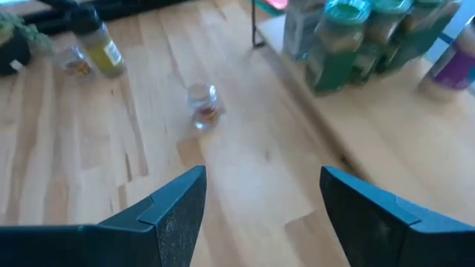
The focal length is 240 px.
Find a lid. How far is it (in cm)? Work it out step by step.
Position in the image: (83, 19)
Opposite edges: (69, 27), (96, 13)
Apparent size = √((96 - 69)² + (27 - 13)²) = 30 px
Physical size ≈ 4.3 cm
Distance = focal length × physical size / apparent size = 240 × 4.3 / 30 = 34.4 cm
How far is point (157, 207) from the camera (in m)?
0.067
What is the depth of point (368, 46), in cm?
27.8
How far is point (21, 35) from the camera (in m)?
0.426
